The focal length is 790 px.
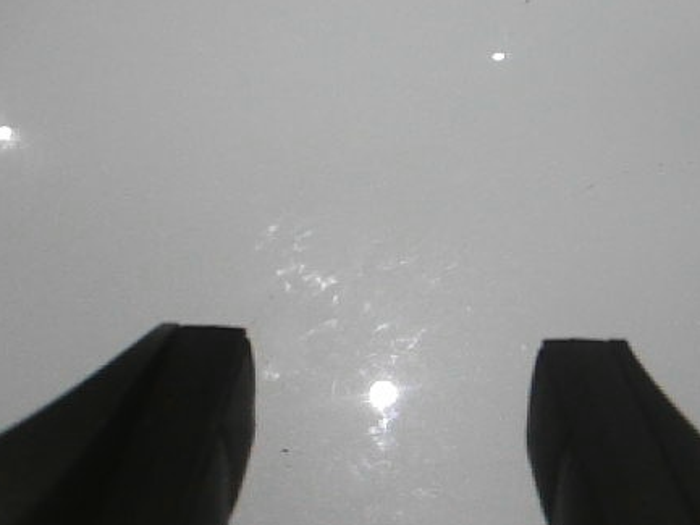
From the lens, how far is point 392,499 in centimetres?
36.6

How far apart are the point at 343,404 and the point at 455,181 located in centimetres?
16.0

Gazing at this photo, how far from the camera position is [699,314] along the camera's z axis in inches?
15.68

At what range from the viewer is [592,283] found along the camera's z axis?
0.420m

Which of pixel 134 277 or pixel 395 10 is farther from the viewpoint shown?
pixel 395 10

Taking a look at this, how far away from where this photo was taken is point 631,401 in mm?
98

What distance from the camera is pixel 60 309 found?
1.531 ft

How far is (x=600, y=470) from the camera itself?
8.6cm

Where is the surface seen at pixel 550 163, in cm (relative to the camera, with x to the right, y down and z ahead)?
(12.3, -6.1, 47.9)

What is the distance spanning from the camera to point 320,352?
42.0cm

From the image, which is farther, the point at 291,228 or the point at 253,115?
the point at 253,115

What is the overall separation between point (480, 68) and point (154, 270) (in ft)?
0.855

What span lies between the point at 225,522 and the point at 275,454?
292 millimetres

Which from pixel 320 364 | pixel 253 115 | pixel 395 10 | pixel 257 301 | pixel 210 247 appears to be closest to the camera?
pixel 320 364

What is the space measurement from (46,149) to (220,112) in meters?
0.122

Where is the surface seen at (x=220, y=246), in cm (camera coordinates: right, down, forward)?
(-7.7, -1.0, 47.8)

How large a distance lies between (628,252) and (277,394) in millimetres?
203

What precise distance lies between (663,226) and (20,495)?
1.367 ft

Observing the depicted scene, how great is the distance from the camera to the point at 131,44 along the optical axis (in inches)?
24.80

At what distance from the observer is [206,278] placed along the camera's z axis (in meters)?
0.464

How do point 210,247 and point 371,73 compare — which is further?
point 371,73

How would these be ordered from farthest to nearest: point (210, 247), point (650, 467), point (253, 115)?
point (253, 115)
point (210, 247)
point (650, 467)

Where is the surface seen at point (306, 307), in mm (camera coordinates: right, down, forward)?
(-24, 25, 439)
